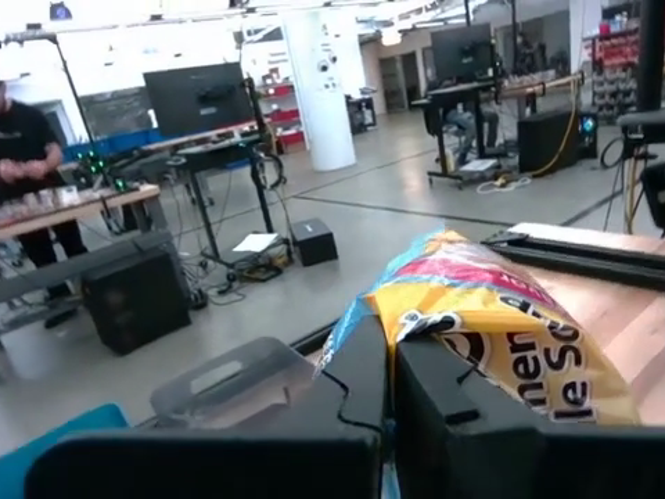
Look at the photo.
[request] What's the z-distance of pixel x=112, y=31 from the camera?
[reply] About 4.654 m.
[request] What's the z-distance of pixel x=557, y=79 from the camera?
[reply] About 4.944 m.
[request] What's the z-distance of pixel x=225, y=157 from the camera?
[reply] About 3.425 m.
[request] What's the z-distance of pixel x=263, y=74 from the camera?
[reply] About 6.243 m.
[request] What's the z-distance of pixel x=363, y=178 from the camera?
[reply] About 5.913 m.
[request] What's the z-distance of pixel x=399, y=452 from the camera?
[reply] About 0.085 m.
